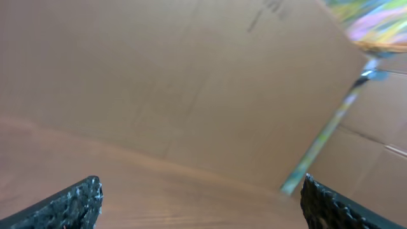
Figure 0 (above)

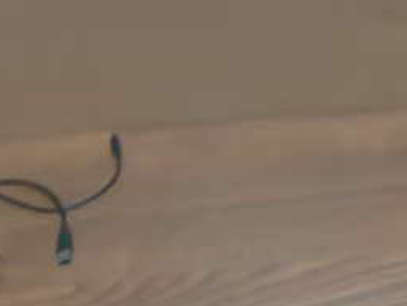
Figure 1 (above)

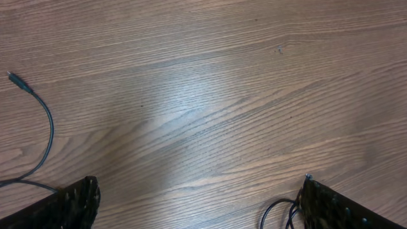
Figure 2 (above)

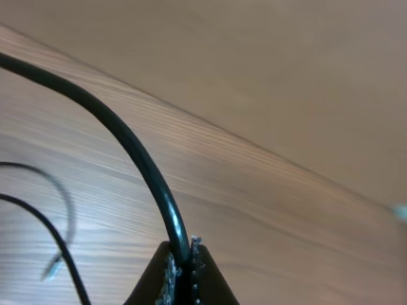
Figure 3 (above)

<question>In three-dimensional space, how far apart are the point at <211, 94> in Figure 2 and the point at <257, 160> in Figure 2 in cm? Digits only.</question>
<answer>14.5</answer>
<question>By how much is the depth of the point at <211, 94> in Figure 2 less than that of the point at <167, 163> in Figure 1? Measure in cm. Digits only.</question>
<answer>24.8</answer>
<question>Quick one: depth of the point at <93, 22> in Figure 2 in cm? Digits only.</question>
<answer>33.8</answer>
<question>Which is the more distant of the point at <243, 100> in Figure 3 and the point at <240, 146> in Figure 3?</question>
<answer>point at <240, 146> in Figure 3</answer>
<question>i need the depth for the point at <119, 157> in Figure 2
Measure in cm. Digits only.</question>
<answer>33.5</answer>
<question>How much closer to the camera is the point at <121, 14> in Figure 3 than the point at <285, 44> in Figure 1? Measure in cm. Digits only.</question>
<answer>22.4</answer>
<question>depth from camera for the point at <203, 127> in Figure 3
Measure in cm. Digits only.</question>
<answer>63.2</answer>
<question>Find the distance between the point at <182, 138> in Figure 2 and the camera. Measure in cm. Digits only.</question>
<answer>35.7</answer>
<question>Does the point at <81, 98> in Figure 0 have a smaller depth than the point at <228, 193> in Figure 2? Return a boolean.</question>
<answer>false</answer>
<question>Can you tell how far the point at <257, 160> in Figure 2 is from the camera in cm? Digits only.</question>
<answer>38.1</answer>
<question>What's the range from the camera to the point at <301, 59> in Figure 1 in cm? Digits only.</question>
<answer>65.3</answer>
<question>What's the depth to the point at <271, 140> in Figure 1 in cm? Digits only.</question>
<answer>64.6</answer>
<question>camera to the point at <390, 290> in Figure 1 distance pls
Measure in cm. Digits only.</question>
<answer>45.2</answer>
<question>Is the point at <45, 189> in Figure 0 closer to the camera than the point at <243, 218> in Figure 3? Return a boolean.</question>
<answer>true</answer>
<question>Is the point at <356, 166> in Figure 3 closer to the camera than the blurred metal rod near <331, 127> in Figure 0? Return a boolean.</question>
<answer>true</answer>
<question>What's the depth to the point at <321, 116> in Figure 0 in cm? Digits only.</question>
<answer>98.4</answer>
